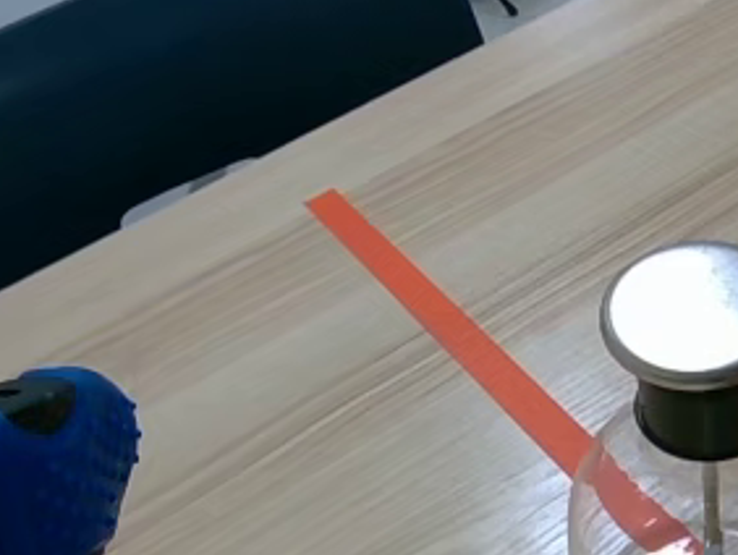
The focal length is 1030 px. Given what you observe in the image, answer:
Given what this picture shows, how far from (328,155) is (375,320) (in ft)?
0.499

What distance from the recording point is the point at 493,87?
2.103 feet

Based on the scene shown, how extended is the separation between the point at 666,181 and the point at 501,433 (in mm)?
182

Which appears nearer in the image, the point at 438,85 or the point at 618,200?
the point at 618,200

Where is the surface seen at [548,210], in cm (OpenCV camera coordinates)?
(9.5, -3.5, 54.0)

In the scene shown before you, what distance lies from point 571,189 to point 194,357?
0.215 meters

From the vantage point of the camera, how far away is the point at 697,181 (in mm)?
529

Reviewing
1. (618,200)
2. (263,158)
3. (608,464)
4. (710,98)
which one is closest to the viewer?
(608,464)

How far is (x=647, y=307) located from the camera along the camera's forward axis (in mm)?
260

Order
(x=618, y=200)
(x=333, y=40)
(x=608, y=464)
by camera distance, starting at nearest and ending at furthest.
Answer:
(x=608, y=464), (x=618, y=200), (x=333, y=40)

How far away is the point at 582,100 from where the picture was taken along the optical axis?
607mm

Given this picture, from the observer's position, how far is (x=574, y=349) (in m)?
0.464

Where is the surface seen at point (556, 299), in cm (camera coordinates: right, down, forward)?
(9.0, 1.1, 49.0)

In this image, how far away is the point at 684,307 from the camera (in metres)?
0.257

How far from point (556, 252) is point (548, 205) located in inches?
1.54

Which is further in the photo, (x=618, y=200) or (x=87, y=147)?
(x=87, y=147)

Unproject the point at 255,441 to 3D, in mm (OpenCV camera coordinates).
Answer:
(-51, 75, 471)

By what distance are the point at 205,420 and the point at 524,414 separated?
151 mm

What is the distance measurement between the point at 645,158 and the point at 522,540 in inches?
9.71

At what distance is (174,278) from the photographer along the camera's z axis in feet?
1.888

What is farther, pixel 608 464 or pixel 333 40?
pixel 333 40

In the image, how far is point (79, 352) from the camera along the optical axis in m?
0.549

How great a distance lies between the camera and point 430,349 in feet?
1.596
